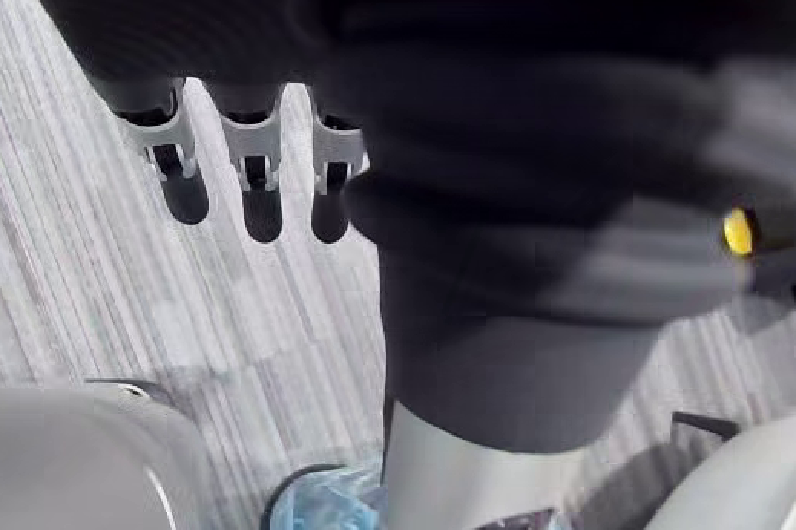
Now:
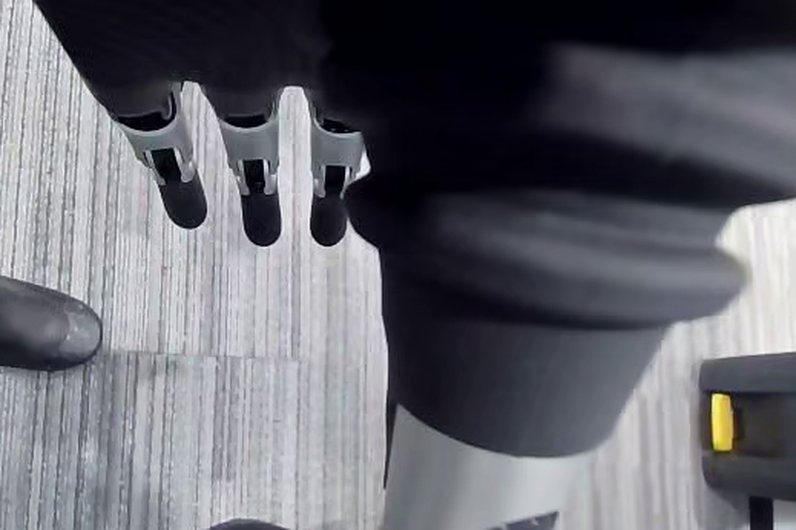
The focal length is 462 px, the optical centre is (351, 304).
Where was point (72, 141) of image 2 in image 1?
[92, 259]
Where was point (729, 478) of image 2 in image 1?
[761, 277]
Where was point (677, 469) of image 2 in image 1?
hidden
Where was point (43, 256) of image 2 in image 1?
[112, 347]
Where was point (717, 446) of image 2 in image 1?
[738, 255]
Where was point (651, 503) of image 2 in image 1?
[677, 331]
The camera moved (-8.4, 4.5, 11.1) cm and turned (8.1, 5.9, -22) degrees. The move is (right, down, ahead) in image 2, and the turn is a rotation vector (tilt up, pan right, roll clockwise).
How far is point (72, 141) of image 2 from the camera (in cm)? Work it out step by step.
In image 1: (92, 259)
Lens distortion: small
Without the rotation = (92, 259) rotated by (-8.1, -5.9, 22) degrees = (58, 215)
Disparity in y = 215 − 141 = 74 px
Pixels from centre = 215 − 304 = -89 px
Depth = (focal length × move down − pixels from centre × move ahead) ÷ disparity = (462 × 4.5 − (-89) × 11.1) ÷ 74 = (2079 − (-987.9)) ÷ 74 = 3066.9 ÷ 74 = 41.4 cm
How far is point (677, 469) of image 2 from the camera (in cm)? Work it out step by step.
In image 1: hidden, so can't triangulate
Depth ≈ 92.6 cm
